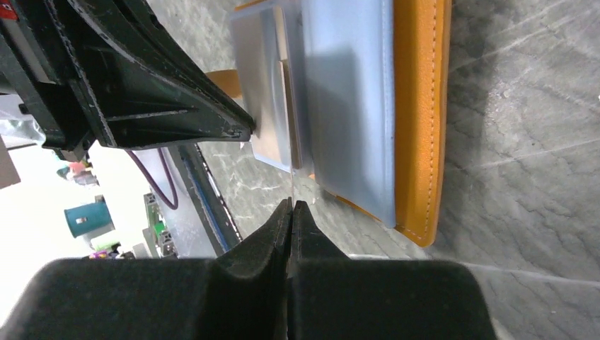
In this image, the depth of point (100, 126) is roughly 7 inches.
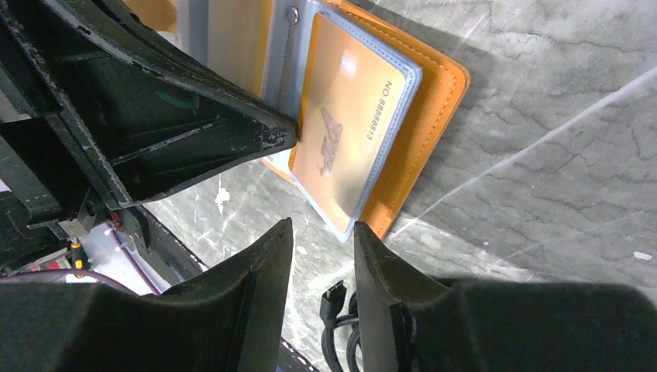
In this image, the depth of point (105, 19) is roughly 4 inches.
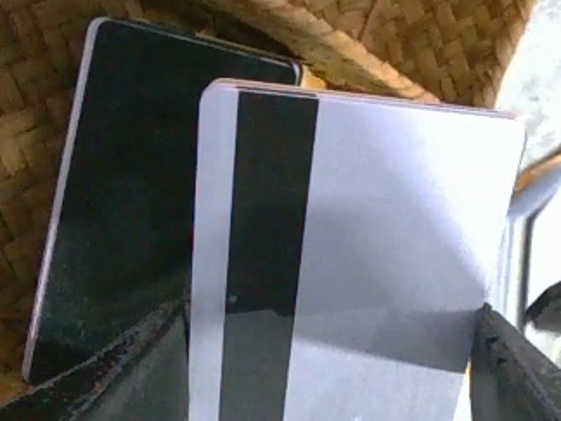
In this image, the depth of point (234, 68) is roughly 7 inches.
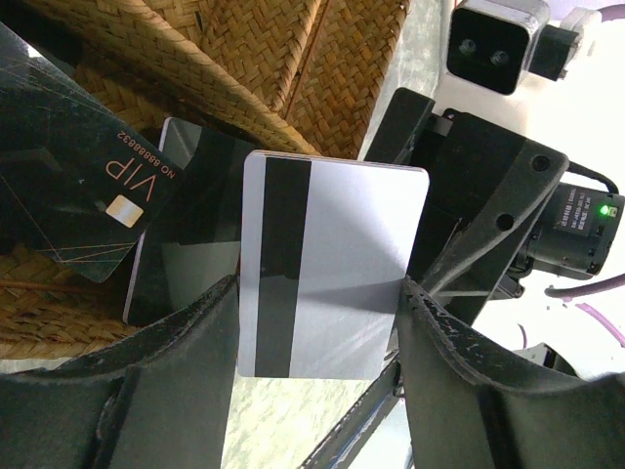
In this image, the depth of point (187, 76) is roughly 6 inches.
